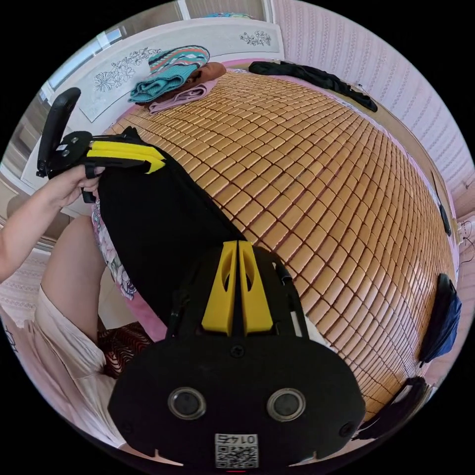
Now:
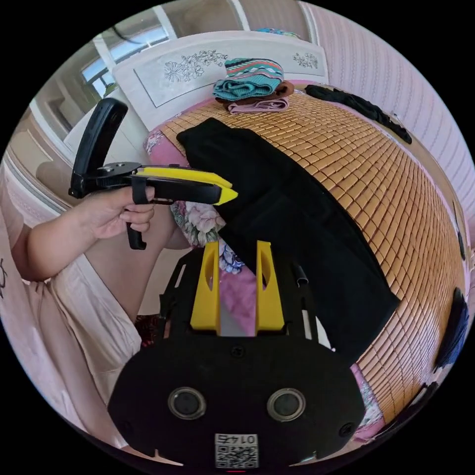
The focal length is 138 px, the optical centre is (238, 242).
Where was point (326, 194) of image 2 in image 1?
[208, 202]
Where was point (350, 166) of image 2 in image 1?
[264, 149]
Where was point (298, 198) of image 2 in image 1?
[173, 217]
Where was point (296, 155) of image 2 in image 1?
[189, 155]
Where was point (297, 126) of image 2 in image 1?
[210, 113]
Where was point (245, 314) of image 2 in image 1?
[149, 333]
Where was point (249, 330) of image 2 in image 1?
hidden
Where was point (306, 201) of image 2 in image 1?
[181, 218]
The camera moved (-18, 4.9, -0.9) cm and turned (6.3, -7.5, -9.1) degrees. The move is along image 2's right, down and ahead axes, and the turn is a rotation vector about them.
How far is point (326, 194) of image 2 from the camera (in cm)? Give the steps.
Same point in image 1: (208, 202)
Lens distortion: too large to triangulate
Estimated depth ~ 22.4 cm
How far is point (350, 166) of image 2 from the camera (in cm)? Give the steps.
Same point in image 1: (264, 149)
Lens distortion: too large to triangulate
Estimated depth ~ 25.3 cm
